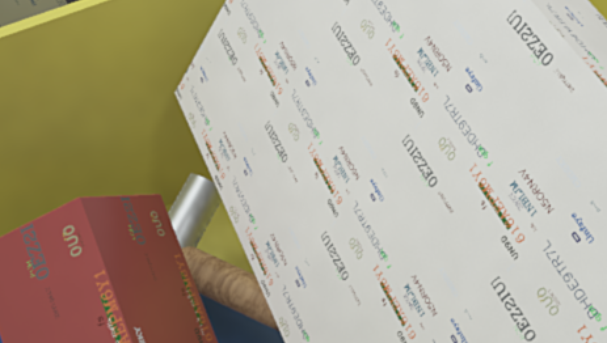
<question>What's the distance to point (519, 73) from the camera position?
[A] 423 millimetres [B] 230 millimetres</question>
<answer>B</answer>
<question>What's the distance to point (479, 214) from the camera position?
[A] 495 millimetres [B] 247 millimetres [C] 994 millimetres [D] 123 millimetres</question>
<answer>B</answer>
<question>What's the distance to point (261, 151) from the camera position?
[A] 354 millimetres [B] 633 millimetres</question>
<answer>A</answer>
<question>What's the distance to point (79, 182) from the camera position?
[A] 284 millimetres [B] 511 millimetres</question>
<answer>B</answer>
<question>What's the distance to point (230, 12) from the camera position?
[A] 107 millimetres [B] 373 millimetres [C] 200 millimetres</question>
<answer>B</answer>
<question>What's the distance to point (357, 275) from the camera position?
[A] 300 millimetres [B] 591 millimetres</question>
<answer>A</answer>
<question>Looking at this photo, what's the depth of point (226, 254)?
[A] 1184 millimetres [B] 2569 millimetres [C] 546 millimetres [D] 5575 millimetres</question>
<answer>C</answer>
<question>dist point (79, 182) to point (261, 151)?
[A] 305 millimetres [B] 209 millimetres</question>
<answer>B</answer>
